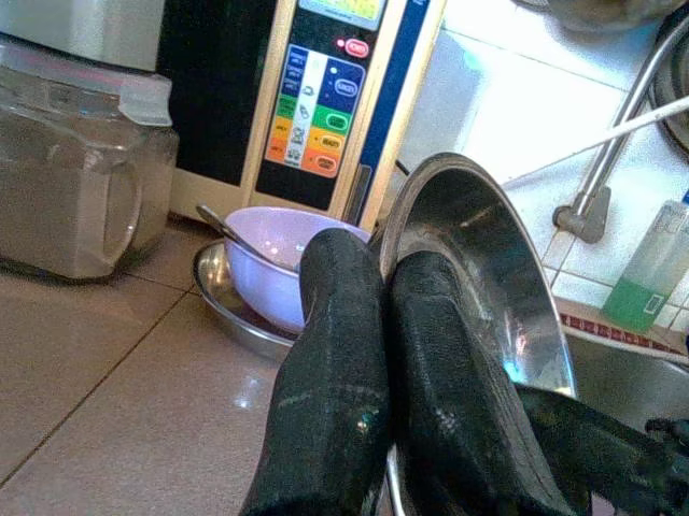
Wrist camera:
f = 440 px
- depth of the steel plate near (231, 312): 11.4 in
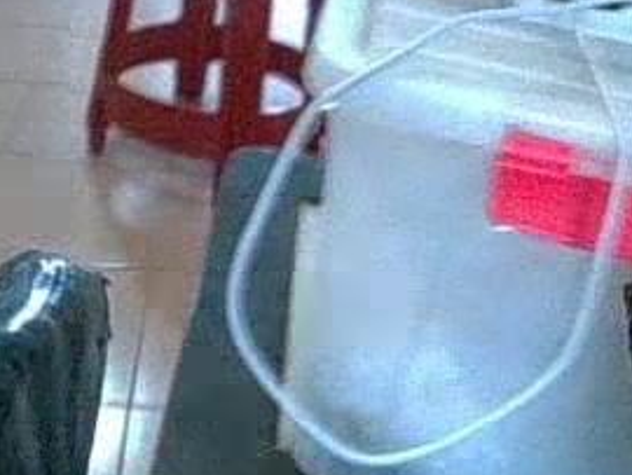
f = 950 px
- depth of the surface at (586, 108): 13.7 in
